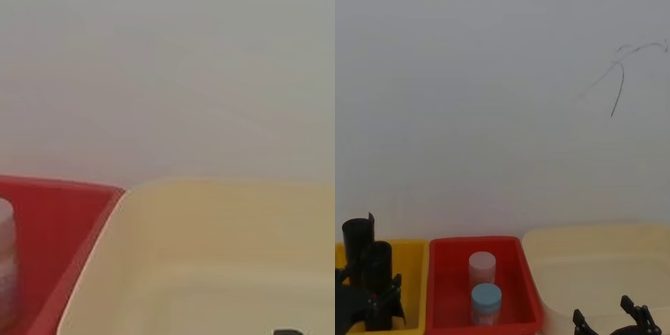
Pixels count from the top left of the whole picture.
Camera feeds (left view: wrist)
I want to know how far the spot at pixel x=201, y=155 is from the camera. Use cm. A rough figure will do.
Roughly 54 centimetres from the viewpoint.
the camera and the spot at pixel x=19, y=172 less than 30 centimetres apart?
No.
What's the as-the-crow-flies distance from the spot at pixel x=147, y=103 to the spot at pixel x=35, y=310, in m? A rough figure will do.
Close to 0.20 metres.
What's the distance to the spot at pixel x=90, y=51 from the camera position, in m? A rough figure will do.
The depth is 0.52 metres.
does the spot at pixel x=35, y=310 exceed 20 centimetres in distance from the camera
Yes.
